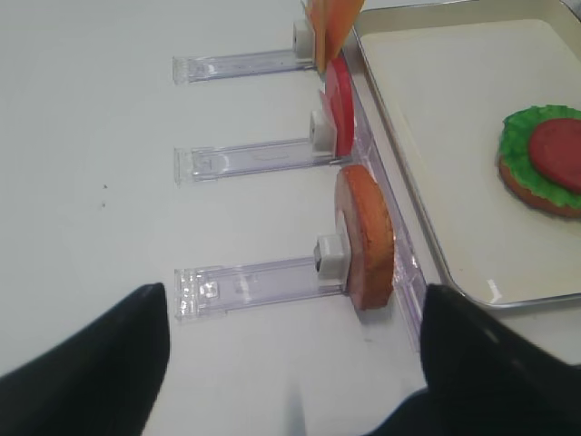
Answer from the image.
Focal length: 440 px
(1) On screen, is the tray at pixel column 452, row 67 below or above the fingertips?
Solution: above
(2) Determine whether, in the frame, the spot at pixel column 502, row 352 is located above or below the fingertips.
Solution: below
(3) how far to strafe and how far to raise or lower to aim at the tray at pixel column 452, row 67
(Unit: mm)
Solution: 151mm to the right, 31mm up
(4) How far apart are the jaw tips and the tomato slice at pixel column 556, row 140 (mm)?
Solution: about 288mm
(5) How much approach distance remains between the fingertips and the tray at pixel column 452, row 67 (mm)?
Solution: about 324mm
